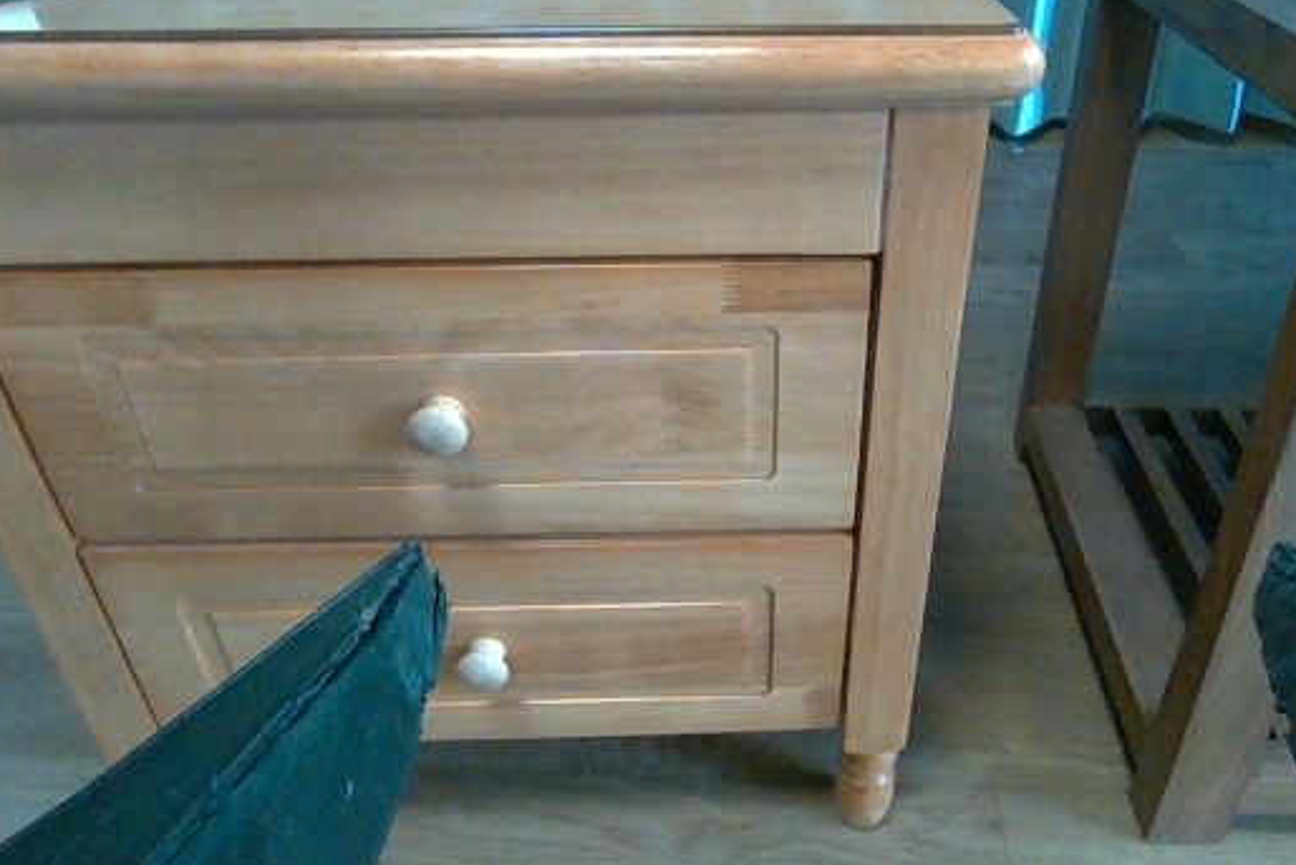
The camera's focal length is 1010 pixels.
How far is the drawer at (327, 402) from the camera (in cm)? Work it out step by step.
Physical span ≈ 36.9 cm
Edges: (15, 407), (859, 396)
Span in the image = sqrt((859 - 15)^2 + (407 - 396)^2) = 844 px
Depth = focal length * physical span / span in the image = 1010 * 36.9 / 844 = 44.2 cm
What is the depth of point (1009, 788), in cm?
64.1
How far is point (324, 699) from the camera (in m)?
0.08
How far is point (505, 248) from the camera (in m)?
0.40
